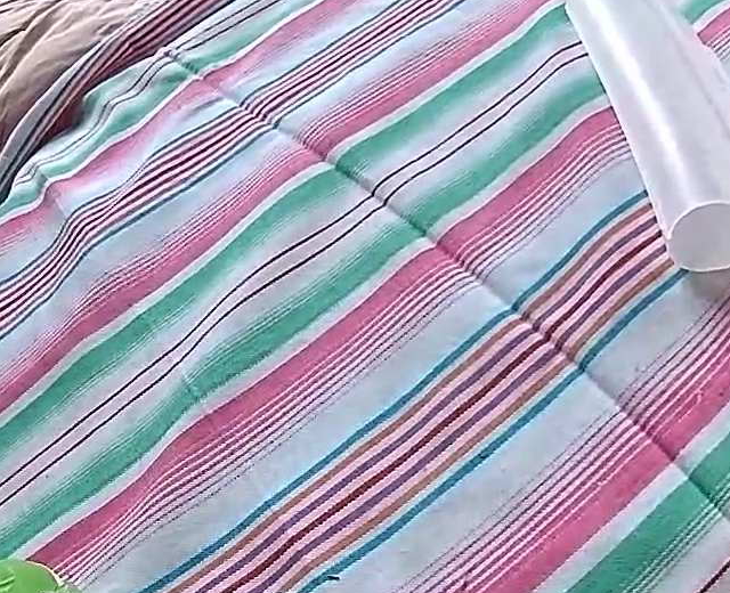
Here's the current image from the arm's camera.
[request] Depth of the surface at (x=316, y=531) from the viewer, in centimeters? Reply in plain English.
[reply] The distance from the camera to the surface at (x=316, y=531) is 19.0 centimeters.
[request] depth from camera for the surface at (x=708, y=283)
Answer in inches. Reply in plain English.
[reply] The surface at (x=708, y=283) sits 8.3 inches from the camera.
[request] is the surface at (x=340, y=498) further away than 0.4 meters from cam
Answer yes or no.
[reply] no
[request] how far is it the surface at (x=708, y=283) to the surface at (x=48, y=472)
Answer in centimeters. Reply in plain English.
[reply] The 3D distance between the surface at (x=708, y=283) and the surface at (x=48, y=472) comes to 23.7 centimeters.
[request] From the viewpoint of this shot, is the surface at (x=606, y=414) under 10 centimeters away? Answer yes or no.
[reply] no
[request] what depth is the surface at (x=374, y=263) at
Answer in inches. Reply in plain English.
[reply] From where the picture was taken, the surface at (x=374, y=263) is about 9.8 inches away.
